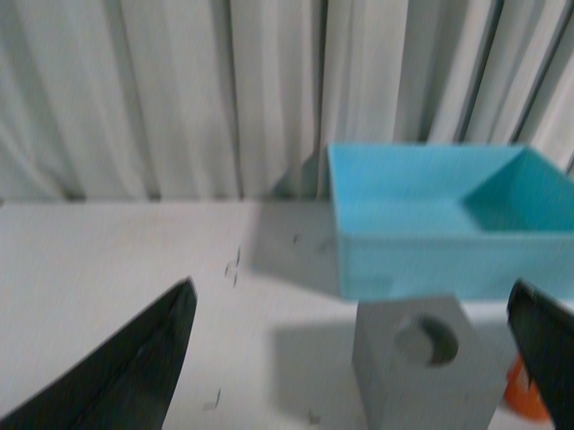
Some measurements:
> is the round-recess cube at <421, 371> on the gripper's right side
yes
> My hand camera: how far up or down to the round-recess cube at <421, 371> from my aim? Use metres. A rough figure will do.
down 0.17 meters
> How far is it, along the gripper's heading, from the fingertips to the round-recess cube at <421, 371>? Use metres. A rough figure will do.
approx. 0.10 meters
